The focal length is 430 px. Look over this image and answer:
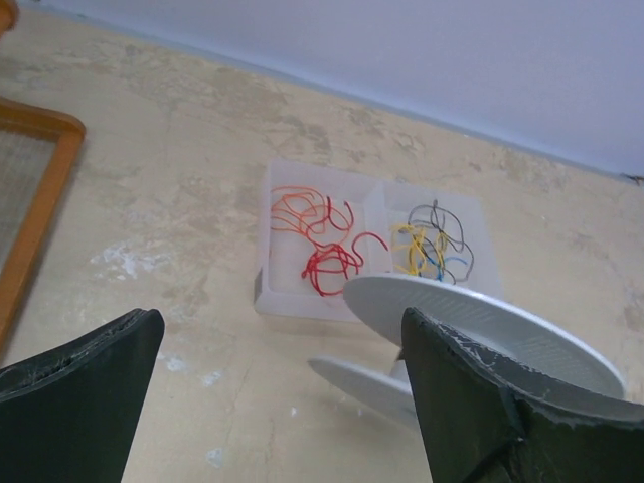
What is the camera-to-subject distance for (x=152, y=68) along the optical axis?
1.911 ft

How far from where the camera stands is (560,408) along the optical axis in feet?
0.226

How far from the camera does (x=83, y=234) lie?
17.16 inches

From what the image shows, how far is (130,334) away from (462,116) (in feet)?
2.477

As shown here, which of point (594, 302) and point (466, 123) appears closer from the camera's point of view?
point (594, 302)

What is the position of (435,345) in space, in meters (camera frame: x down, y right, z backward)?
(0.027, 0.029, -0.111)

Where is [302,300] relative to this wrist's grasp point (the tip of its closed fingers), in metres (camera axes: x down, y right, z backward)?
(0.033, -0.005, -0.287)

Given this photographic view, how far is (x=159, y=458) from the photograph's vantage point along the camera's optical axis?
36.5 centimetres

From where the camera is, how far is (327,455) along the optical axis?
0.416 metres

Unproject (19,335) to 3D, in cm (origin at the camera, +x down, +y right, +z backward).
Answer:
(8.4, -27.2, -37.1)

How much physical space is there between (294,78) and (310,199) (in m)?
0.237

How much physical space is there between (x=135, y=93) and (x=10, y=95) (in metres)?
0.140

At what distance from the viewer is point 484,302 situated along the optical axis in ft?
0.810

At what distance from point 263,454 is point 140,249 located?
24.1 centimetres

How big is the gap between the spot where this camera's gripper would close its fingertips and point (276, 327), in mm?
323

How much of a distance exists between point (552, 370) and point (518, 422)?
0.240m

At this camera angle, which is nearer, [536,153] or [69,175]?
[69,175]

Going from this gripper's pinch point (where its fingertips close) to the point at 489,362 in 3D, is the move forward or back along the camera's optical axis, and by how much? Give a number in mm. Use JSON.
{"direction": "back", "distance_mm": 50}

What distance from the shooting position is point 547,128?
0.791m

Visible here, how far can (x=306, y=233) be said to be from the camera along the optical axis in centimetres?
51.9

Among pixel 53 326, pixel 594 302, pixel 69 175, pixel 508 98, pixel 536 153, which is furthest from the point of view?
pixel 536 153

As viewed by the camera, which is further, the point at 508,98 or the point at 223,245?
the point at 508,98

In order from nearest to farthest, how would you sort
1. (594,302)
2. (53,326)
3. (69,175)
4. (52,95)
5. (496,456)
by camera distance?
1. (496,456)
2. (53,326)
3. (69,175)
4. (52,95)
5. (594,302)

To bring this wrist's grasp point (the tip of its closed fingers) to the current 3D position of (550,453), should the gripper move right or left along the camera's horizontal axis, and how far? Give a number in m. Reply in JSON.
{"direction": "right", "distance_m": 0.047}

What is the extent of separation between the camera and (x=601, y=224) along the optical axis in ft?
2.498

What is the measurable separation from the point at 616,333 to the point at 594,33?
0.432 meters

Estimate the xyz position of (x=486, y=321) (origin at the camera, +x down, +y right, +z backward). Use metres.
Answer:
(0.048, 0.098, -0.261)
